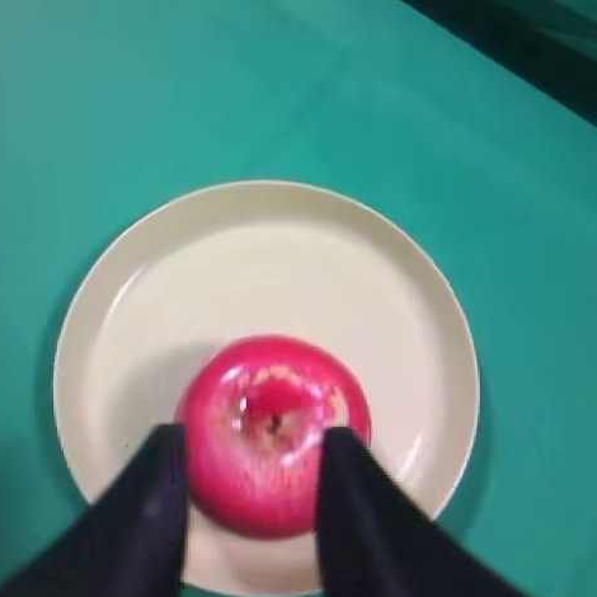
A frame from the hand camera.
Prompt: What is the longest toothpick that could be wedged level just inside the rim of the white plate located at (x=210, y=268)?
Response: 17.4 cm

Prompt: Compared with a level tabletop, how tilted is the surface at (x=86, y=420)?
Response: 39°

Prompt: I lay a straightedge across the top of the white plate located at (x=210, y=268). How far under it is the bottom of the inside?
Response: 1.5 cm

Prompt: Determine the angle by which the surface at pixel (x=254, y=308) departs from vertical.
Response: 89°

